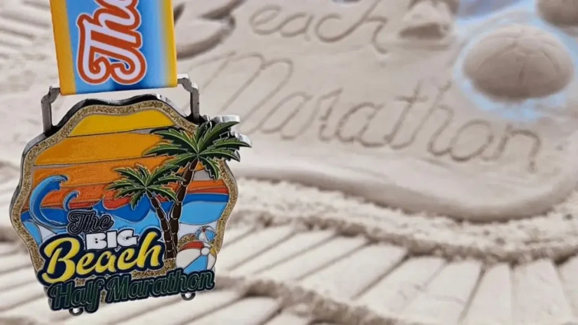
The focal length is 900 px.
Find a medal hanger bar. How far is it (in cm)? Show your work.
Position in the image: (180, 82)
Endpoints: (42, 108), (197, 95)
Size in the image = sqrt((197 - 42)**2 + (108 - 95)**2) = 156 px
True size ~ 5.3 cm
Distance = focal length * true size / size in the image = 900 * 5.3 / 156 = 30.6 cm
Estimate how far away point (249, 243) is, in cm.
42.0
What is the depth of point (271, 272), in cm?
38.9
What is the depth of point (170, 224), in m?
0.325
